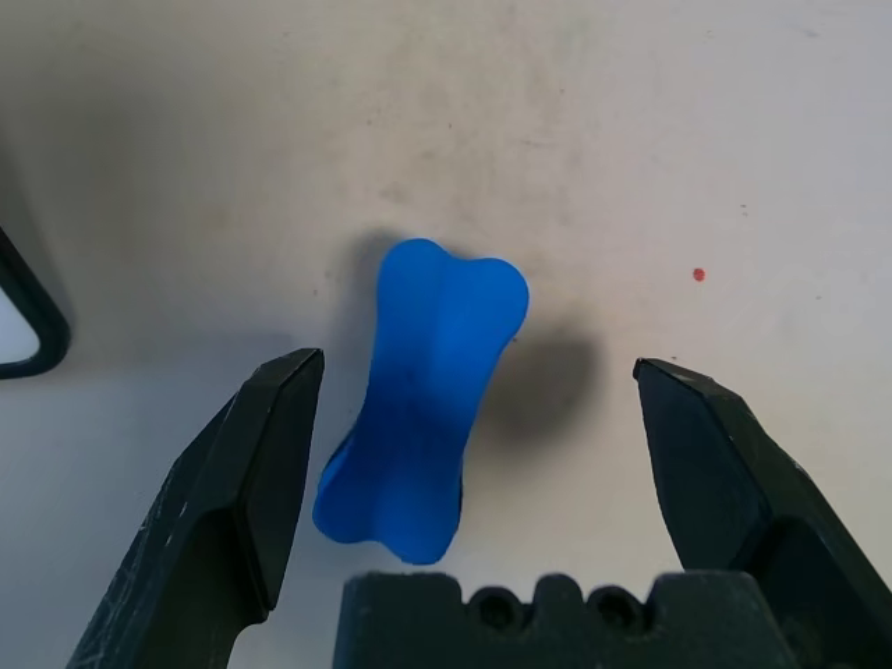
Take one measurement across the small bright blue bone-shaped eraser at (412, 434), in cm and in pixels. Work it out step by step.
True size ≈ 6.4 cm
Edge pixels: (382, 542), (462, 258)
Size in the image = √((462 - 382)² + (542 - 258)²) = 295 px
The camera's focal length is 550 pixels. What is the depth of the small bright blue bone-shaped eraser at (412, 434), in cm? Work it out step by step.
Distance = focal length × true size / size in the image = 550 × 6.4 / 295 = 11.9 cm
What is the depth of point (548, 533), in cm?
13.6
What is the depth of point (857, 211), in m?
0.130
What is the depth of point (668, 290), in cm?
13.3
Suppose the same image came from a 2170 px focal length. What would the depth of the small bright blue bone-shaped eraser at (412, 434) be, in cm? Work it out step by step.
Distance = focal length × true size / size in the image = 2170 × 6.4 / 295 = 47.1 cm
